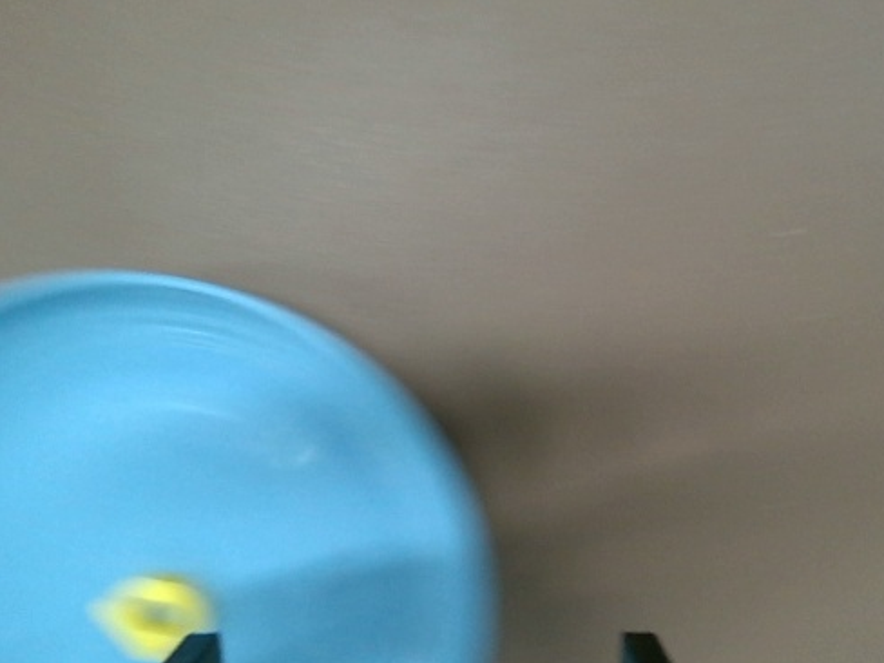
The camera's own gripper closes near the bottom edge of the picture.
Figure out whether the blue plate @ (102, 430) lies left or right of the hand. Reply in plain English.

Left, judging by the image.

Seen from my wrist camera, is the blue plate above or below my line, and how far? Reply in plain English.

44 millimeters up relative to the gripper axis.

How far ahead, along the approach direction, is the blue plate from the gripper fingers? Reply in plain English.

53 millimeters in the pointing direction.

